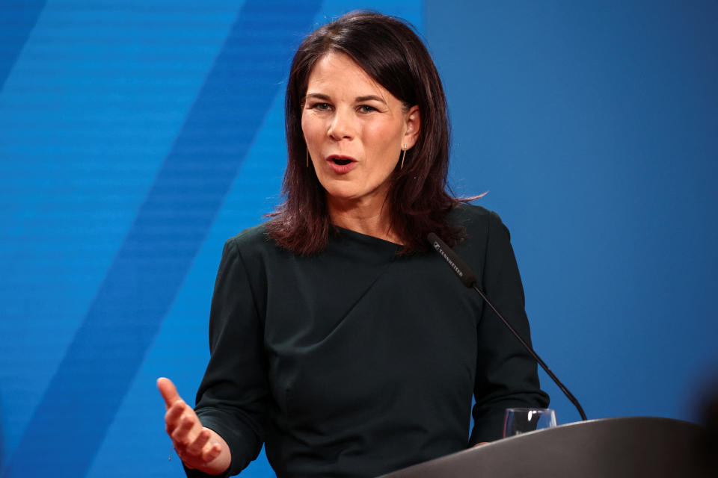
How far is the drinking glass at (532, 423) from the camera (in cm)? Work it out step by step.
Edge pixels: (503, 424), (555, 412)
Real size across the view ≈ 6.3 cm
Size in pixels = √((555 − 503)² + (424 − 412)²) = 53 px
Focal length ≈ 4770 px
Distance = focal length × real size ÷ size in pixels = 4770 × 6.3 ÷ 53 = 567.0 cm
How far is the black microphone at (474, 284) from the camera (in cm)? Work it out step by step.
Edge pixels: (430, 233), (587, 419)
Real size across the view ≈ 29.6 cm
Size in pixels = √((587 − 430)² + (419 − 233)²) = 243 px
Distance = focal length × real size ÷ size in pixels = 4770 × 29.6 ÷ 243 = 581.0 cm
